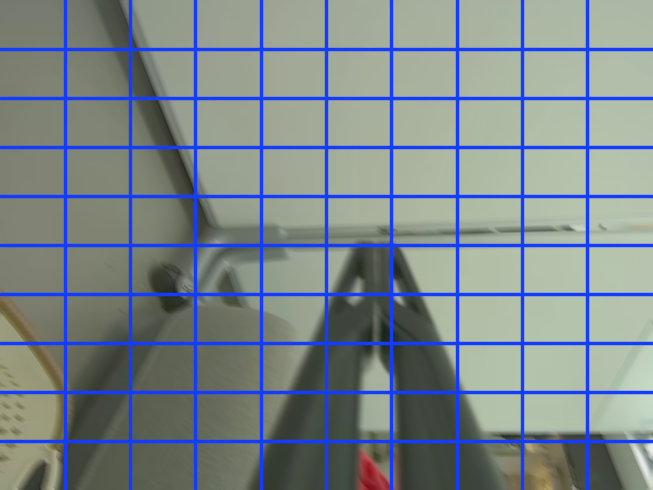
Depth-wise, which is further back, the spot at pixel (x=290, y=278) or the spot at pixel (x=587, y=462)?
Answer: That would be the spot at pixel (x=587, y=462).
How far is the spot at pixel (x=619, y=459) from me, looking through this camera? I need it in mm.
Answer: 3439 mm from the camera.
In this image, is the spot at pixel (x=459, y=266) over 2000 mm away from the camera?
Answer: no
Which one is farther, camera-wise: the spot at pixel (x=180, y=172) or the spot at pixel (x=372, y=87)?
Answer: It's the spot at pixel (x=180, y=172).
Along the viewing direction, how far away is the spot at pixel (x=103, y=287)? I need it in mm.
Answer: 726 mm, roughly.
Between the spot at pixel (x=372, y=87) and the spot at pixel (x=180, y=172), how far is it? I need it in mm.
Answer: About 507 mm apart.
